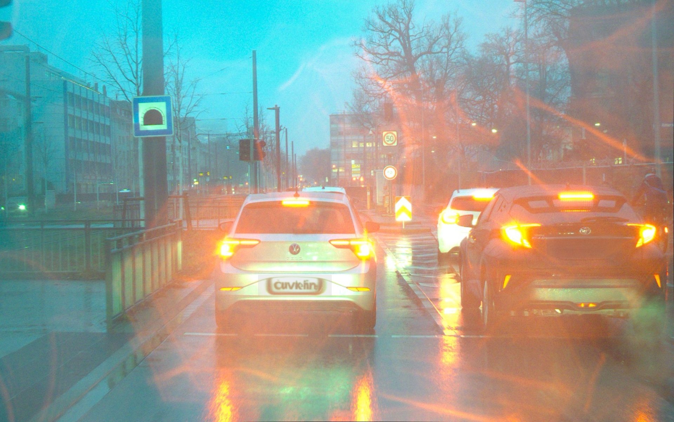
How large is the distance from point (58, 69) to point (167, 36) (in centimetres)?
1042

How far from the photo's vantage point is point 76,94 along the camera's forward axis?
17661 mm

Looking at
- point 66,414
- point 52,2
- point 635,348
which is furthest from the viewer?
point 52,2

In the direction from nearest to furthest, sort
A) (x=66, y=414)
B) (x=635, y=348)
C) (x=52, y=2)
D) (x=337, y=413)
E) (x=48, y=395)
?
(x=66, y=414) < (x=48, y=395) < (x=635, y=348) < (x=337, y=413) < (x=52, y=2)

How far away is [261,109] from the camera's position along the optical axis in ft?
58.7

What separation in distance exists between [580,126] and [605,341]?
2010mm

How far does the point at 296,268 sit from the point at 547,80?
3068 mm

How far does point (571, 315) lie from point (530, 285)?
21.9 inches

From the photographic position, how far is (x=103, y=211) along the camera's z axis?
58.2ft

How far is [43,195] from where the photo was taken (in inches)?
693

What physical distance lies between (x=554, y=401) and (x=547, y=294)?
0.98m

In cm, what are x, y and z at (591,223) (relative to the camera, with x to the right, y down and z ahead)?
(240, 16, 1127)

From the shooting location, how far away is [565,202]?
1134 centimetres

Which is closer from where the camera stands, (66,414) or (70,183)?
(66,414)

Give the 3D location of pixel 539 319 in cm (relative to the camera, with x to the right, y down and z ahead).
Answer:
(193, 105, 1135)

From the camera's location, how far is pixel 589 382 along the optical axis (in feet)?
36.8

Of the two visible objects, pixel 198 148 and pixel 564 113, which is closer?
pixel 564 113

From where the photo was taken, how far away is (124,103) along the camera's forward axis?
17817 mm

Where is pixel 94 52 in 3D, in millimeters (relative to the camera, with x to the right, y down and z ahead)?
(-3524, -2236, 17652)

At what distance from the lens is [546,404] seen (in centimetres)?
1122

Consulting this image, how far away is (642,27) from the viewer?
1109 centimetres

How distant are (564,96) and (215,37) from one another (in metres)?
7.79

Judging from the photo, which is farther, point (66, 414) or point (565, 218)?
point (565, 218)
